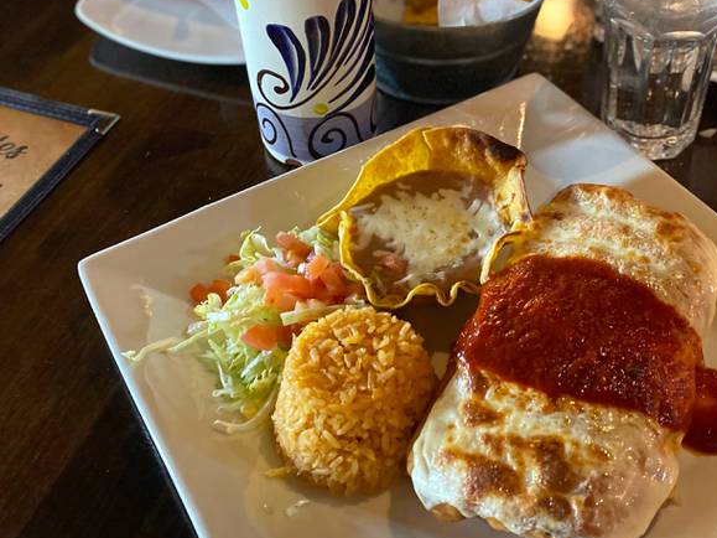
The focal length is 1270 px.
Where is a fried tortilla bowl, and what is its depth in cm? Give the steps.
Position in the image: (429, 215)
Endpoints: (349, 272), (515, 148)
Size in the image = √((515 − 349)² + (272 − 148)²) = 207 px
True size ≈ 9.2 cm
Distance = focal length × true size / size in the image = 1270 × 9.2 / 207 = 56.4 cm
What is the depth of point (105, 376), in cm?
54.6
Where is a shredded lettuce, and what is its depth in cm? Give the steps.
Position in the image: (230, 326)
Endpoints: (216, 425), (292, 229)
Size in the image = √((292 − 216)² + (425 − 229)²) = 210 px
True size ≈ 8.8 cm
Distance = focal length × true size / size in the image = 1270 × 8.8 / 210 = 53.2 cm
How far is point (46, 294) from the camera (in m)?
0.58
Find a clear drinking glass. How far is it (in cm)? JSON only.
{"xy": [665, 11], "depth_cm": 61.9}
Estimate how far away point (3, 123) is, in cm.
67.0
